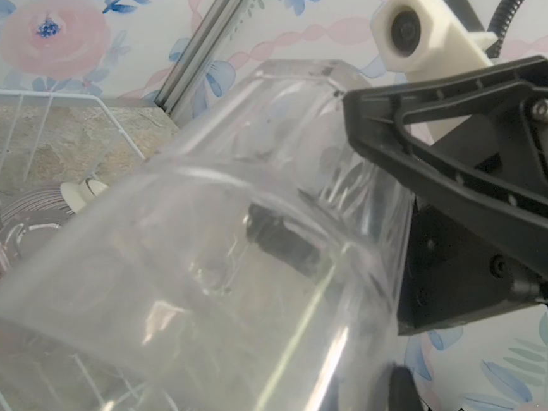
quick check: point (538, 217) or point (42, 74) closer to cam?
Point (538, 217).

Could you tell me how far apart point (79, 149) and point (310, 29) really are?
384 millimeters.

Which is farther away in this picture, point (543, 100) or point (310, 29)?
Point (310, 29).

